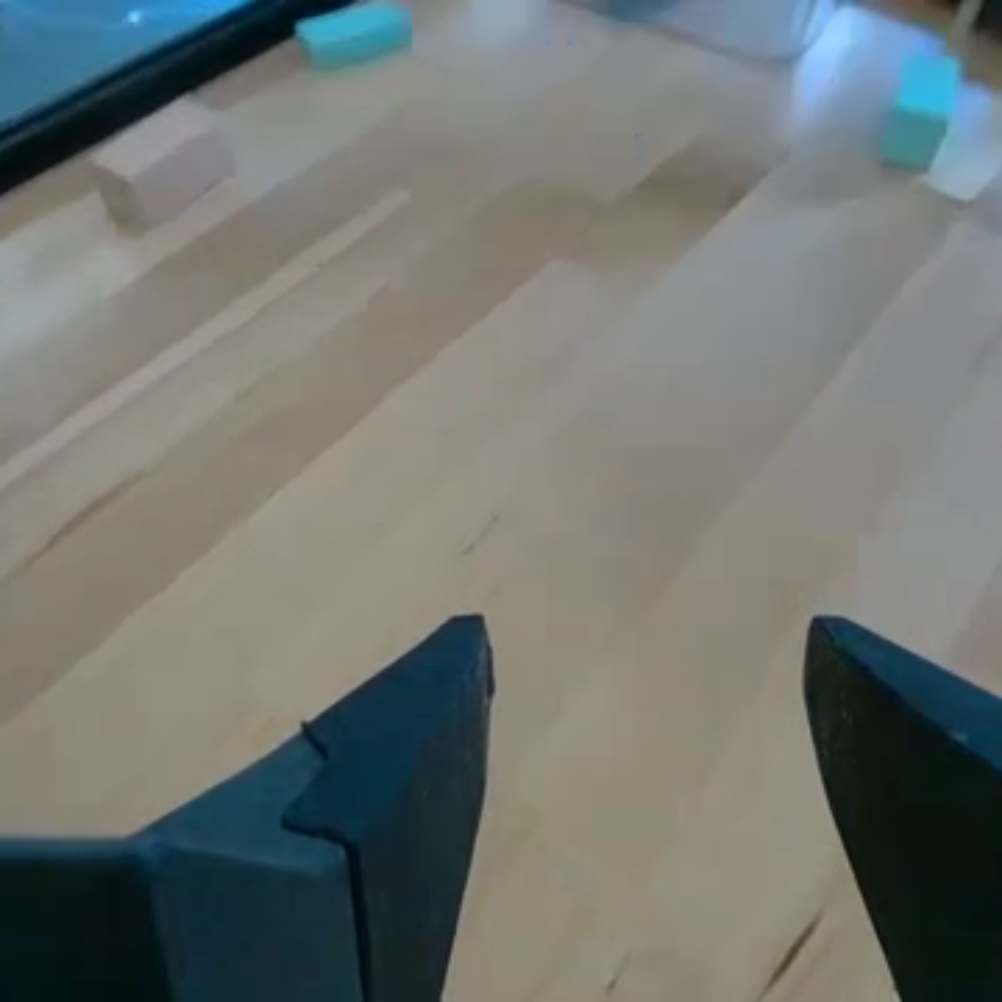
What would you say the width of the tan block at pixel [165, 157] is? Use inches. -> 1.7
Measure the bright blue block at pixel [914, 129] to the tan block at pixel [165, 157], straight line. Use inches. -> 15.1
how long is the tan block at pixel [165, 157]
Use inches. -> 2.5
